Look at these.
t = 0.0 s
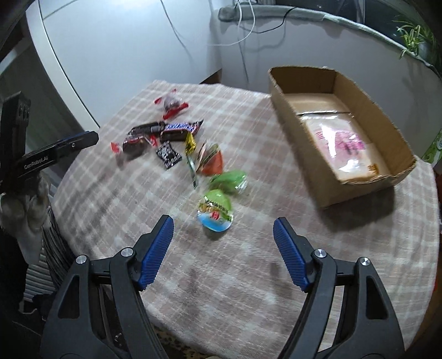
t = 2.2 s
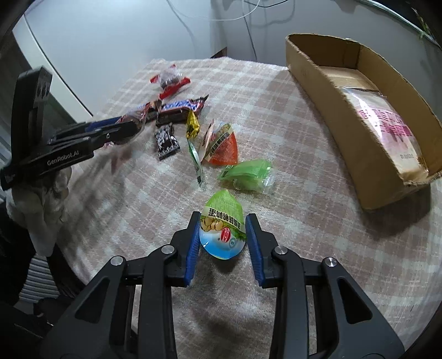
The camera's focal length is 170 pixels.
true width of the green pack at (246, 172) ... 2.5 centimeters
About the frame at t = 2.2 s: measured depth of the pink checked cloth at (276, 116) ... 18.2 centimeters
